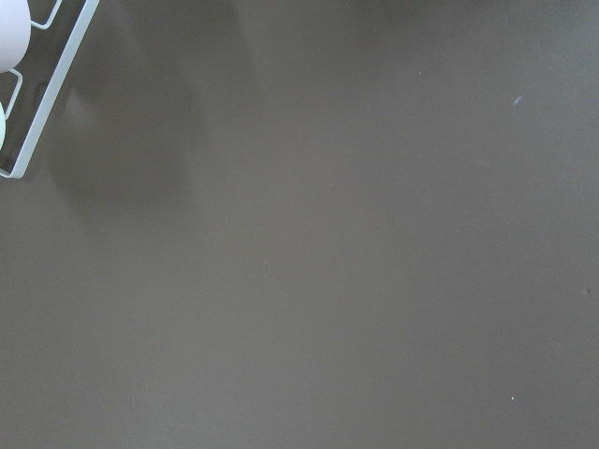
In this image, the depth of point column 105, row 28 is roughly 14.4 in.
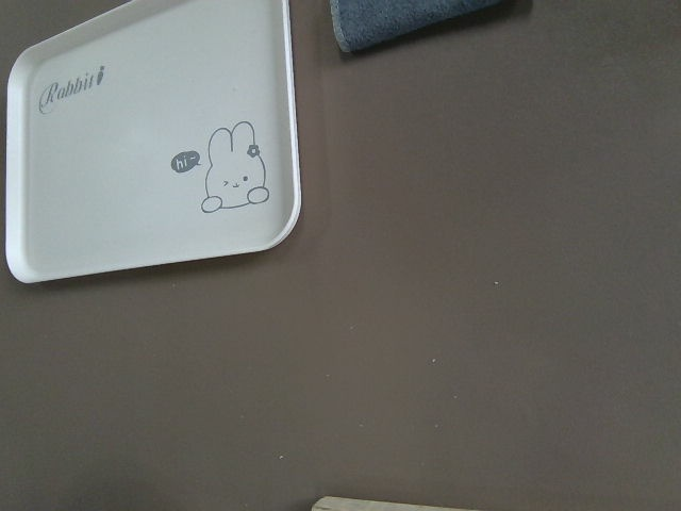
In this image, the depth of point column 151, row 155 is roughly 15.7 in.
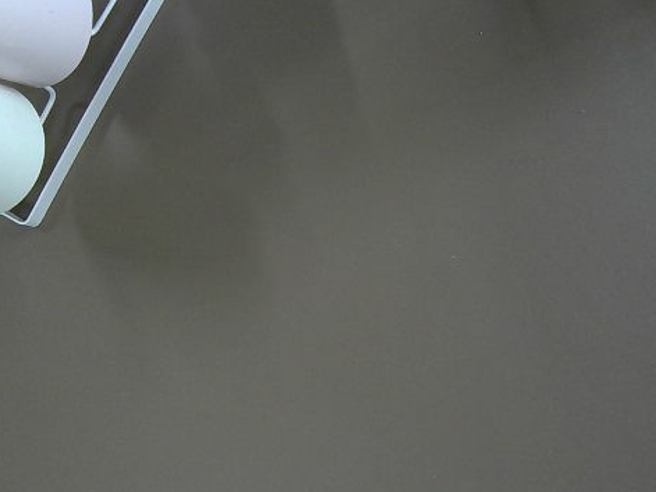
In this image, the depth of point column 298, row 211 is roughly 15.9 in.
